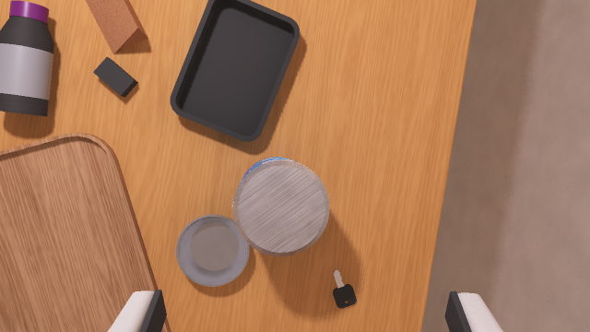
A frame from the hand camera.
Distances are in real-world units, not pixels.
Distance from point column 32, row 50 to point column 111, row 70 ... 6.4 centimetres
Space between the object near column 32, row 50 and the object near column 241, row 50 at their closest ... 10.8 centimetres
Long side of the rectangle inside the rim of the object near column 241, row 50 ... 11.3 centimetres
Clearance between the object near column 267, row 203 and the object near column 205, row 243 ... 0.8 centimetres
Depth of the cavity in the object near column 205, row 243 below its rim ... 1.8 centimetres
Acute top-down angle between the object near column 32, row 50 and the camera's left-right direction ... 83°
